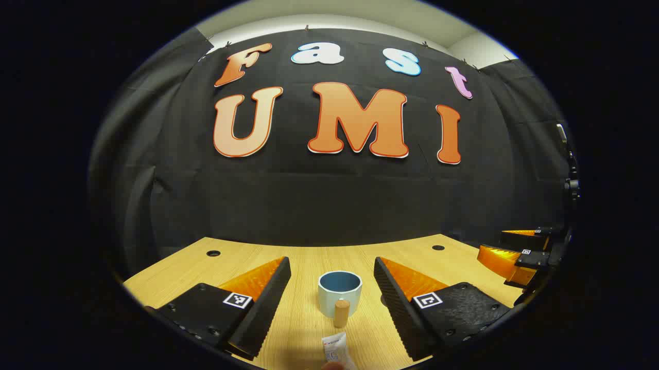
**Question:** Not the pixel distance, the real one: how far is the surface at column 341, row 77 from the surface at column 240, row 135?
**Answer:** 46.5 centimetres.

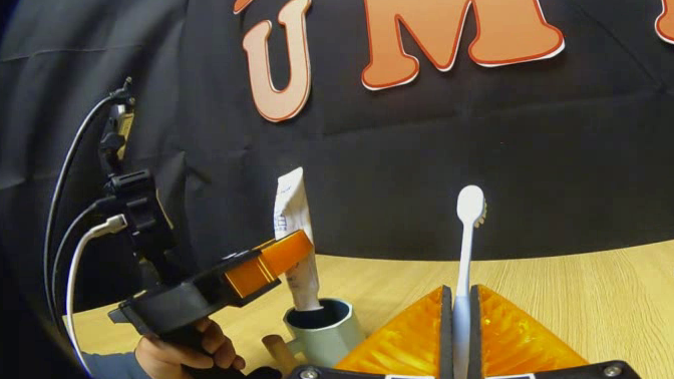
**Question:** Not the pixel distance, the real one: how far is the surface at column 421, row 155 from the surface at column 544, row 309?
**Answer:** 35.9 centimetres.

